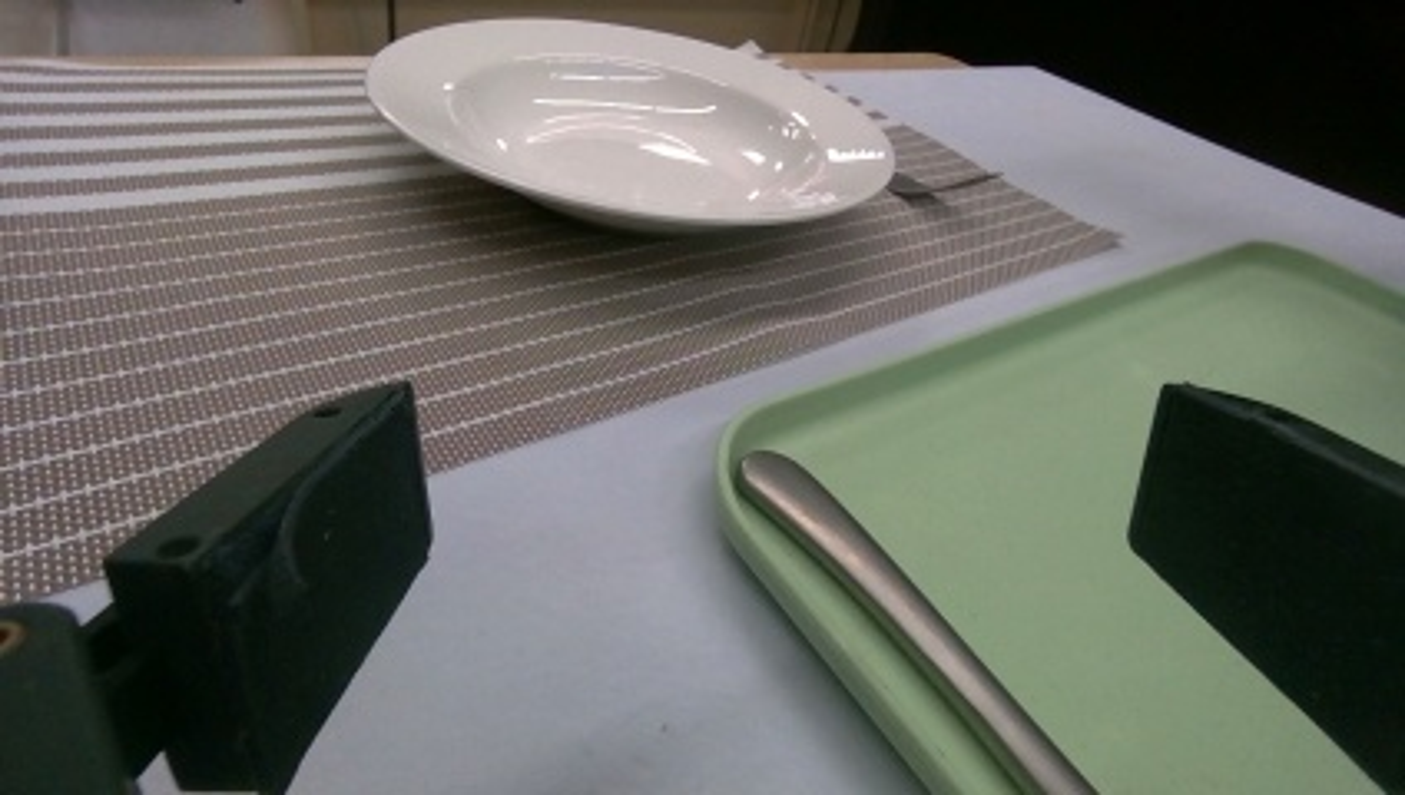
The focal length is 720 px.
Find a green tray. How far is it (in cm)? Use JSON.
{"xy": [972, 445], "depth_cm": 21.4}
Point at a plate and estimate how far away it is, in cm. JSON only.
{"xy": [637, 124], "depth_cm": 34.5}
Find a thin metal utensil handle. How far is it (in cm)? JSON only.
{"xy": [783, 488], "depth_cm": 17.6}
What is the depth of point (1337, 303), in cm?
34.6
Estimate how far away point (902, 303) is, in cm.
27.7
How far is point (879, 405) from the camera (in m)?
0.219
